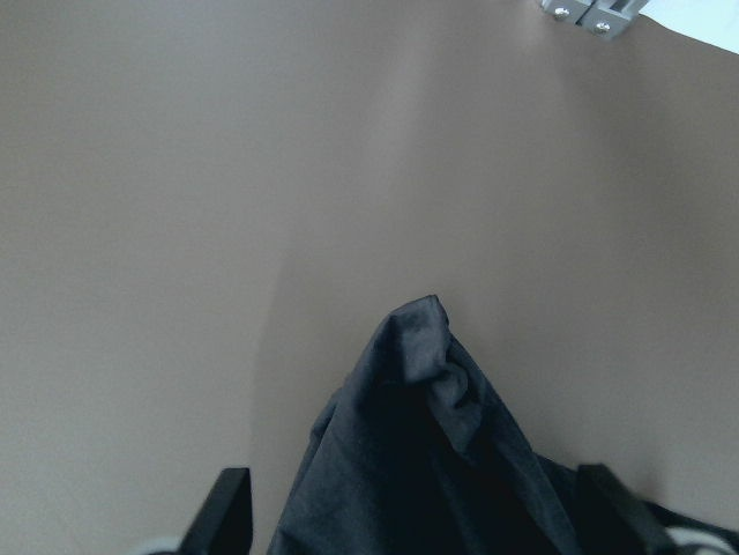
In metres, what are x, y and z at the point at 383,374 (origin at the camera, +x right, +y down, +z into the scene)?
(0.007, 0.048, 0.279)

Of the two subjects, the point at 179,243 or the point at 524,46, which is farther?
the point at 524,46

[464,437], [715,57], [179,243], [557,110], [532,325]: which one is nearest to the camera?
[464,437]

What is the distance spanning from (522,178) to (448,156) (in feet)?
0.181

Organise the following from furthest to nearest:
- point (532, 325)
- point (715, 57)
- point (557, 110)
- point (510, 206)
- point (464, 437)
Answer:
point (715, 57) → point (557, 110) → point (510, 206) → point (532, 325) → point (464, 437)

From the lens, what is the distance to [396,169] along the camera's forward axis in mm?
367

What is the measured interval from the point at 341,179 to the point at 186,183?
0.321ft

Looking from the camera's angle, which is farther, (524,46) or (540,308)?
(524,46)

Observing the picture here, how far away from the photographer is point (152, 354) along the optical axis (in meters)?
0.294

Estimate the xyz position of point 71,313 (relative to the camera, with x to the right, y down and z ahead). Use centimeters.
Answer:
(-16.3, 1.8, 29.3)

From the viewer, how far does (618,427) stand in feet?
1.095

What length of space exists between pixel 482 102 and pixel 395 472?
269 millimetres

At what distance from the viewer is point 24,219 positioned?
0.307 metres

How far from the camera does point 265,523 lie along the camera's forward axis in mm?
275

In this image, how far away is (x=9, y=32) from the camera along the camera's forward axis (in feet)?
1.132

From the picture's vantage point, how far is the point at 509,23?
0.415 metres

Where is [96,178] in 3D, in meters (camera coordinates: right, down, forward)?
(-0.165, -0.062, 0.324)

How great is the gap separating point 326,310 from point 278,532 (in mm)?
122

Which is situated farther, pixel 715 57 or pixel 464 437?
pixel 715 57

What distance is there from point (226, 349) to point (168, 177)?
11.6 centimetres

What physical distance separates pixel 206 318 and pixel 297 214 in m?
0.087

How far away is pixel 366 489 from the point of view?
0.269 meters

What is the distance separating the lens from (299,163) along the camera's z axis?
0.354m
